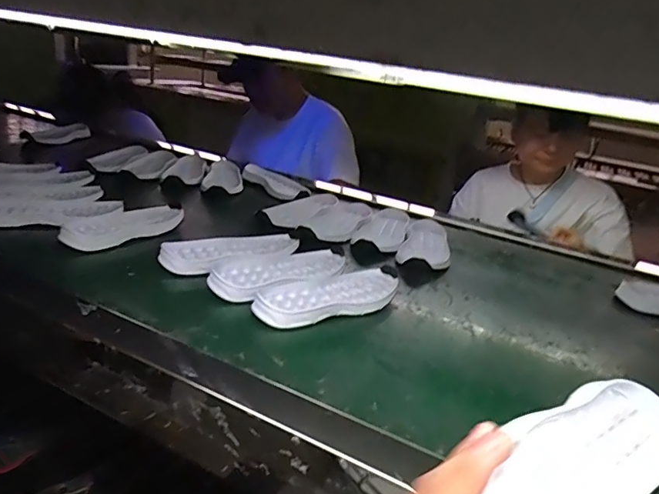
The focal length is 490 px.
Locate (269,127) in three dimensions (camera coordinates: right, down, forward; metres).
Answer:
(-0.231, -0.460, 1.900)

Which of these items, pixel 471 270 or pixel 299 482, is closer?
pixel 299 482

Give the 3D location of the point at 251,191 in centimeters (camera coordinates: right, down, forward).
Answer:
(-15.9, -11.3, 100.1)

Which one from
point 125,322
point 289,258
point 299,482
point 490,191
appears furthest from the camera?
point 490,191

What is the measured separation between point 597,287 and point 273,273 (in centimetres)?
49.6

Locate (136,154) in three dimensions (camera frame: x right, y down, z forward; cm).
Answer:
(-43.1, -20.7, 109.9)

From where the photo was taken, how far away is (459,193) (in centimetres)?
142.7

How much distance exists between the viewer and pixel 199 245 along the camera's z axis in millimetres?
679

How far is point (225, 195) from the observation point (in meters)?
0.951

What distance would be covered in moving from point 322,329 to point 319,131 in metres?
1.182

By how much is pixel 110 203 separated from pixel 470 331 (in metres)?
0.580

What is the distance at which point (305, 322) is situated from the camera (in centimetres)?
54.3

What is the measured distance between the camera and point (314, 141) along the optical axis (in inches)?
64.18

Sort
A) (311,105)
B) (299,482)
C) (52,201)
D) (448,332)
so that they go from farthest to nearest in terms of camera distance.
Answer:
(311,105), (52,201), (448,332), (299,482)

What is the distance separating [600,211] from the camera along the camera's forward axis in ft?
3.938

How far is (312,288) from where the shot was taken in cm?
60.5

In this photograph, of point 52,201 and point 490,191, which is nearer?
point 52,201

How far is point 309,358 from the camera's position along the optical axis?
1.605 ft

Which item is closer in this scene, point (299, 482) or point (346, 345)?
point (299, 482)

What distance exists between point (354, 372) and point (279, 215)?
0.432 m

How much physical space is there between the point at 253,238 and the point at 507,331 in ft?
1.235

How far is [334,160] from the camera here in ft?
5.356

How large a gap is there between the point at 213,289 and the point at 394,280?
22.9cm
